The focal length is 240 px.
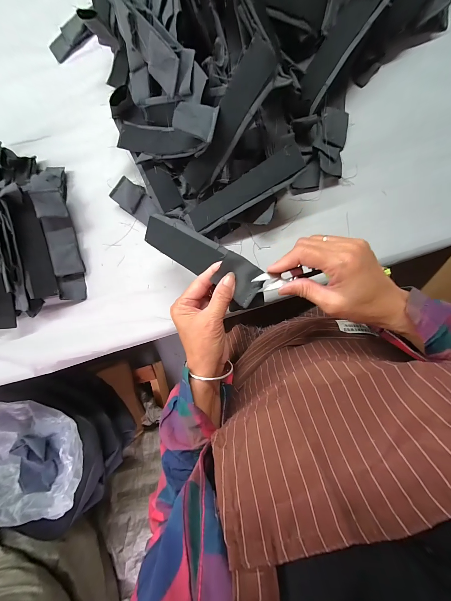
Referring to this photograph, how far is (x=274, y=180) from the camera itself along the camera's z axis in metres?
0.343

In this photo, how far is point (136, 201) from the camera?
0.422 m

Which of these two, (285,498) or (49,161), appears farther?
(49,161)

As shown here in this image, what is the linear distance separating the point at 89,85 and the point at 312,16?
403mm

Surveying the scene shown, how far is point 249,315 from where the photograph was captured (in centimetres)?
61.7

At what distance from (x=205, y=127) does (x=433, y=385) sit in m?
0.360

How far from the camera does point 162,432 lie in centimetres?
28.9

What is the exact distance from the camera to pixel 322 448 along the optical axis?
176 millimetres

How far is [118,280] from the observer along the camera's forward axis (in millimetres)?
447

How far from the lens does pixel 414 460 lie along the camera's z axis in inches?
5.92

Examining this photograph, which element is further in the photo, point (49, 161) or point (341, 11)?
point (49, 161)

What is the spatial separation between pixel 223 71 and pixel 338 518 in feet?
1.481

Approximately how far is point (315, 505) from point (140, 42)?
0.551 m

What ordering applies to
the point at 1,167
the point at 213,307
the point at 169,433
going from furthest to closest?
the point at 1,167 → the point at 169,433 → the point at 213,307

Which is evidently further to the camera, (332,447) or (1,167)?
(1,167)

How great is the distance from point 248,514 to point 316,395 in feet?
0.325

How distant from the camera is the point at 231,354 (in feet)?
1.449

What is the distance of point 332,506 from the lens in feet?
0.478

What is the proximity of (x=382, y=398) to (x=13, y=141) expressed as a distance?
0.712 meters

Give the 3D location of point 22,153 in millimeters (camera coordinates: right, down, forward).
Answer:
(-381, -276, 457)

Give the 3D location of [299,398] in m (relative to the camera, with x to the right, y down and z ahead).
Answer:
(0.064, 0.085, 0.210)

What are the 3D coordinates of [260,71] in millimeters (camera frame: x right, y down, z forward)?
(38, -253, 269)

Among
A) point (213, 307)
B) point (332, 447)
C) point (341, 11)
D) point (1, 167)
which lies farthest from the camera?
point (1, 167)
